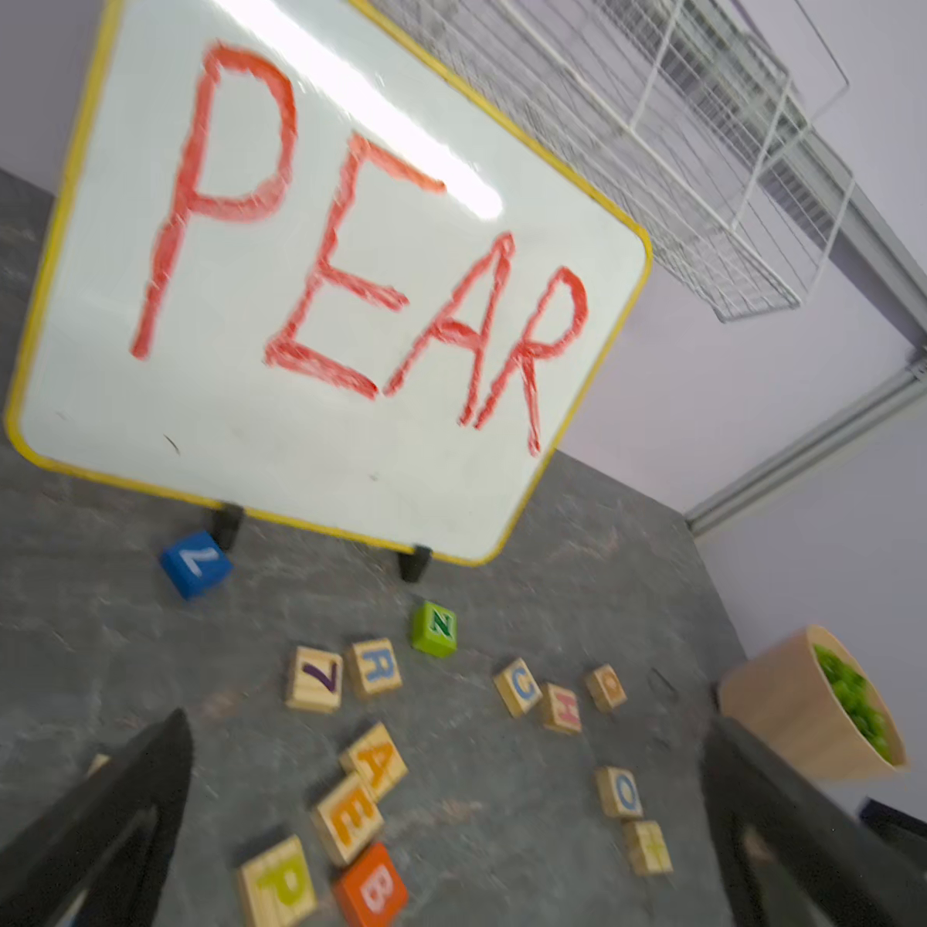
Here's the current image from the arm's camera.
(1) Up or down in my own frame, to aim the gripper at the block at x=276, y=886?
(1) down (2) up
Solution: (1)
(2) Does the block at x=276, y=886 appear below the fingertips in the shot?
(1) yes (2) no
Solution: (1)
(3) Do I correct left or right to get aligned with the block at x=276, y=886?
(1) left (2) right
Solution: (1)
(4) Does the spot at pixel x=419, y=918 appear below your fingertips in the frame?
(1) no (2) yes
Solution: (2)
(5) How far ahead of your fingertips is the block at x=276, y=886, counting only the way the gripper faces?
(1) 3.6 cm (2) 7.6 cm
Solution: (2)
